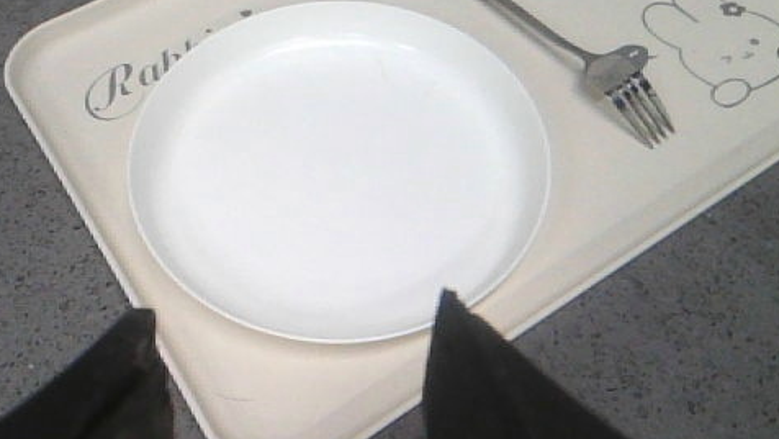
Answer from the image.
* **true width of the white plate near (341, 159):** 18.2 centimetres
